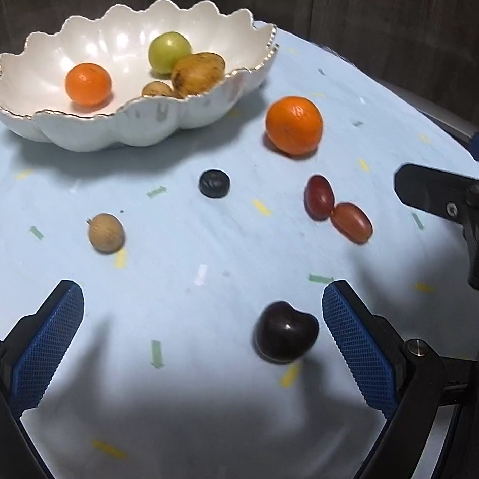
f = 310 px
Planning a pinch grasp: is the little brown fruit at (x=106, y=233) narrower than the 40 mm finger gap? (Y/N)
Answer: Y.
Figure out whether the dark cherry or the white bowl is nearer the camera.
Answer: The dark cherry.
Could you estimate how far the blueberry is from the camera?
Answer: Roughly 206 mm.
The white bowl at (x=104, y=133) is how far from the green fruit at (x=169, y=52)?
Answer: Roughly 147 mm.
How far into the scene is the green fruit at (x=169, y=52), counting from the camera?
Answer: Roughly 291 mm.
